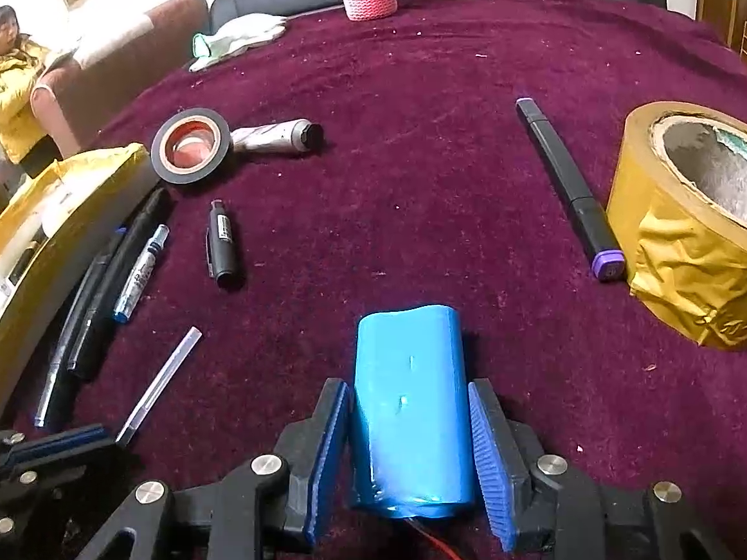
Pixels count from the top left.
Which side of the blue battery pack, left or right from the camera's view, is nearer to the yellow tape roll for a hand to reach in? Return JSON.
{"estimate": "right"}
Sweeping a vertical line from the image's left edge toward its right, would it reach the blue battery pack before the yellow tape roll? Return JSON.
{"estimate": "yes"}
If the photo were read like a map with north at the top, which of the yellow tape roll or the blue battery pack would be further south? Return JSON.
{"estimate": "the blue battery pack"}
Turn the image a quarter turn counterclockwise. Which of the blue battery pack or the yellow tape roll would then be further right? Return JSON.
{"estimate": "the blue battery pack"}
